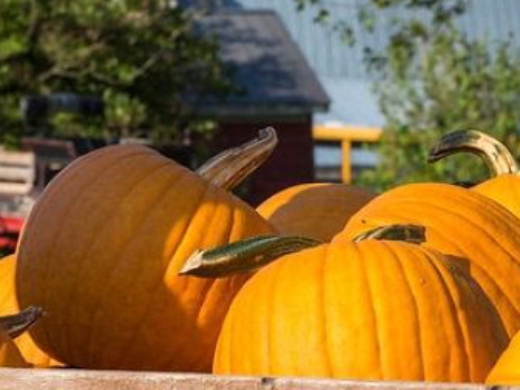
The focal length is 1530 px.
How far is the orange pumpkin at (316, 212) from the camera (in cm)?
313.9
